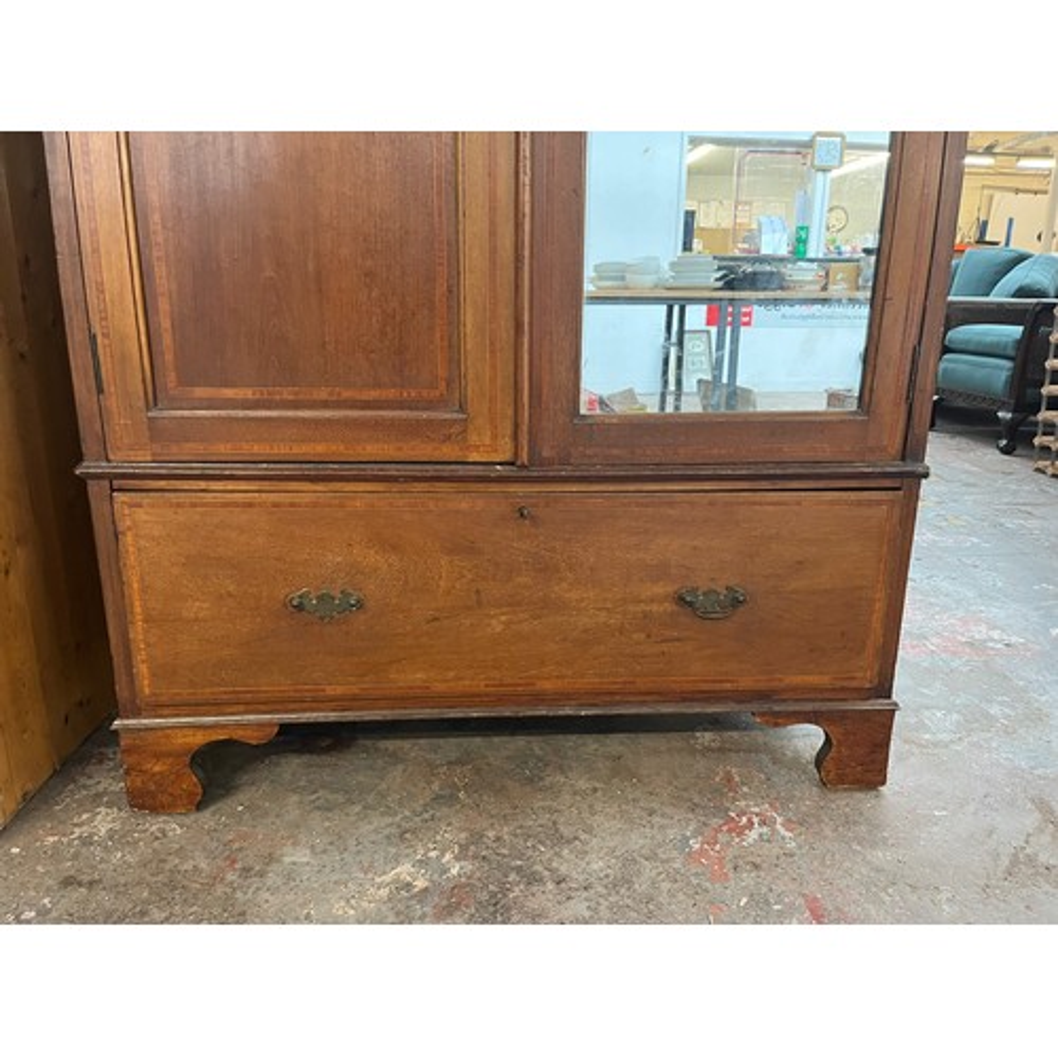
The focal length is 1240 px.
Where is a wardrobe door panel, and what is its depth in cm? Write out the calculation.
Location: (299, 290)
Edges: (87, 274), (511, 312)
Apparent size = √((511 - 87)² + (312 - 274)²) = 426 px
Physical size ≈ 57.8 cm
Depth = focal length × physical size / apparent size = 1240 × 57.8 / 426 = 168.2 cm
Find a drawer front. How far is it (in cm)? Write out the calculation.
Location: (502, 595)
Edges: (128, 602), (883, 589)
Apparent size = √((883 - 128)² + (602 - 589)²) = 755 px
Physical size ≈ 110.4 cm
Depth = focal length × physical size / apparent size = 1240 × 110.4 / 755 = 181.3 cm
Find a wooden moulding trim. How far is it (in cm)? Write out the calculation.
Location: (504, 475)
Edges: (79, 468), (923, 475)
Apparent size = √((923 - 79)² + (475 - 468)²) = 844 px
Physical size ≈ 121.4 cm
Depth = focal length × physical size / apparent size = 1240 × 121.4 / 844 = 178.4 cm
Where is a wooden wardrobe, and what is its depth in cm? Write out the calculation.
Location: (455, 451)
Edges: (75, 369), (906, 553)
Apparent size = √((906 - 75)² + (553 - 369)²) = 851 px
Physical size ≈ 120.9 cm
Depth = focal length × physical size / apparent size = 1240 × 120.9 / 851 = 176.2 cm
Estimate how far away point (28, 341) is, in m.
1.868
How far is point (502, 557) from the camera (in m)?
1.792
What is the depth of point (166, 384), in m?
1.701
